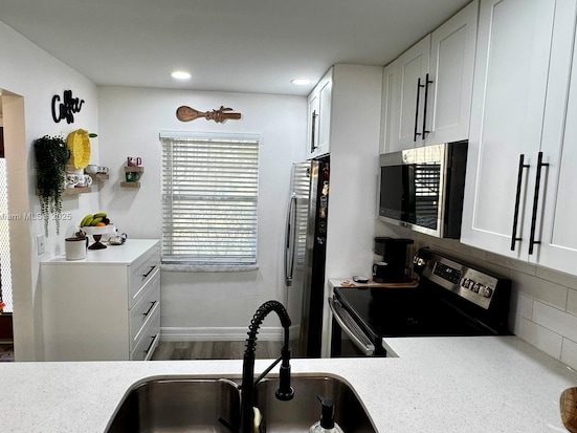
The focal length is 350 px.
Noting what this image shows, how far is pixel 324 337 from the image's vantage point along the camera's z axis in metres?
2.50

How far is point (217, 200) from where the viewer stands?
3.38 m

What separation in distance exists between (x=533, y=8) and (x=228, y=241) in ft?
9.13

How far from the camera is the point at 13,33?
188 cm

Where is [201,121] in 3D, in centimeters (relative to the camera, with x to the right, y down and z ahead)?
(-82, -89, 327)

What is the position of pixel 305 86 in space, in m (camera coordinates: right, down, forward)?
(0.14, -1.10, 3.01)

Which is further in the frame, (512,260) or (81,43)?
(81,43)

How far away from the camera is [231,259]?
3.44 m

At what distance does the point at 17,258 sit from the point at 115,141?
146cm

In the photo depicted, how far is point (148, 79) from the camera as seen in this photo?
2.88 m

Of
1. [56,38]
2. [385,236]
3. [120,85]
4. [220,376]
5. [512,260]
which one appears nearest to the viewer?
[220,376]

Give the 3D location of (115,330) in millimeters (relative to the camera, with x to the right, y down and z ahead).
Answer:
(-1161, 766, 2307)

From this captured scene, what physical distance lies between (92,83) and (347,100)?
222 cm

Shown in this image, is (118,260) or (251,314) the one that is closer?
(118,260)

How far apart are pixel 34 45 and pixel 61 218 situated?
3.70 ft

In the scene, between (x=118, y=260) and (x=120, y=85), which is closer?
(x=118, y=260)

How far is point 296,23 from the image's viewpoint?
5.89ft

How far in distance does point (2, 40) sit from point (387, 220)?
7.88ft

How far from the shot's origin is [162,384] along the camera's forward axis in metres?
1.18

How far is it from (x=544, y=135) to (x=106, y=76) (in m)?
2.96

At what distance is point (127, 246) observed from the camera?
2.82 meters

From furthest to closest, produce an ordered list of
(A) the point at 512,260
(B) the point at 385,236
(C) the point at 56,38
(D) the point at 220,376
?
(B) the point at 385,236
(C) the point at 56,38
(A) the point at 512,260
(D) the point at 220,376

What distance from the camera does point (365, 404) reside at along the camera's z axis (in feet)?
3.52
